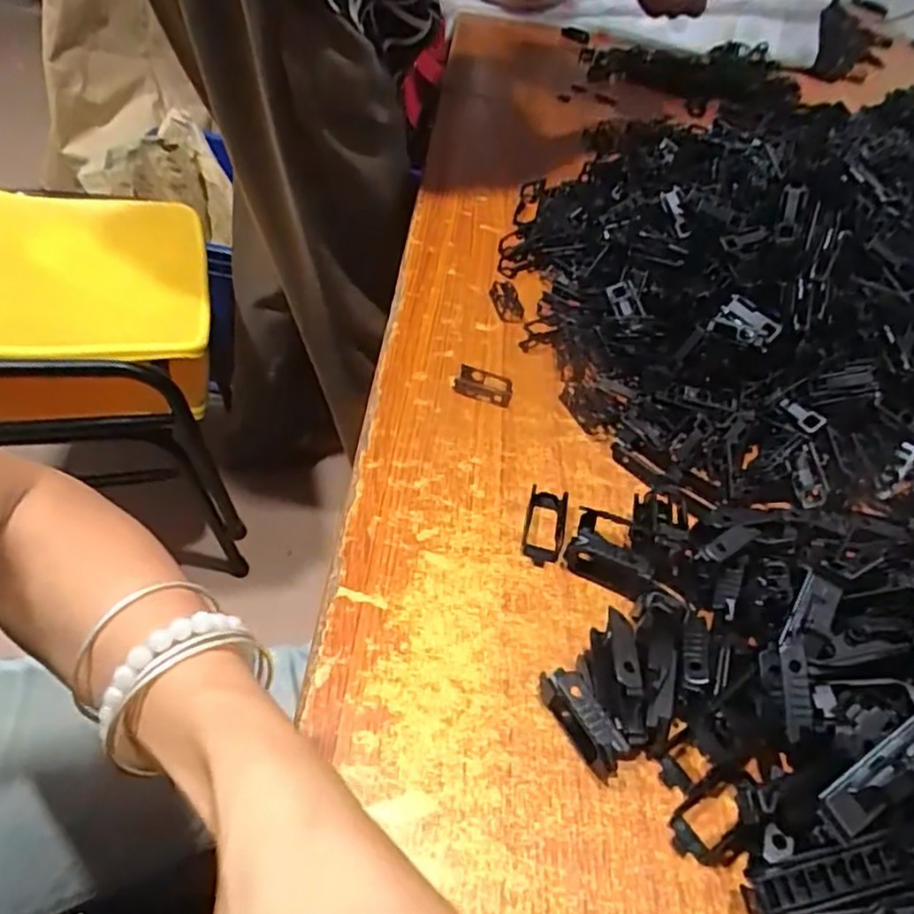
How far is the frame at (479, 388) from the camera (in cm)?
48.6
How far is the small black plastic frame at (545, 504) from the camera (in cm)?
40.4
